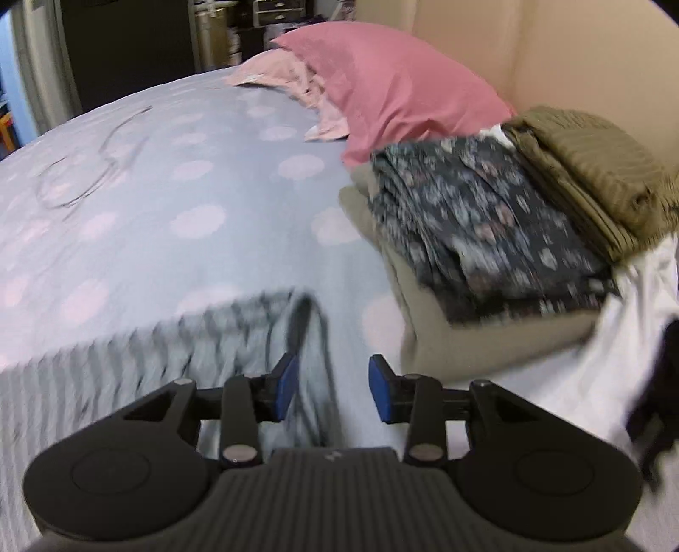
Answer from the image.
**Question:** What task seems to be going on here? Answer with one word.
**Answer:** Folding

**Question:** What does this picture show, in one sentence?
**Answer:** It shows a black gripper with blue fingertips above a bed with a crumpled striped cloth, a stack of folded fabrics and a pink pillow.

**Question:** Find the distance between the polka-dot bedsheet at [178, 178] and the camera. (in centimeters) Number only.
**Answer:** 43.7

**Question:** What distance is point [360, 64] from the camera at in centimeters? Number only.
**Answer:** 46.2

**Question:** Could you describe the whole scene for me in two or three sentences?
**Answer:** A black gripper with blue fingertips is held over a bed covered in a light blue-grey sheet with pale pink dots. A grey striped cloth lies crumpled on the near left, while folded fabrics, including a dark floral one and an olive green one, are stacked on the right. A pink pillow rests farther back by a beige headboard or wall.

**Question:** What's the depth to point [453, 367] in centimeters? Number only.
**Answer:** 22.3

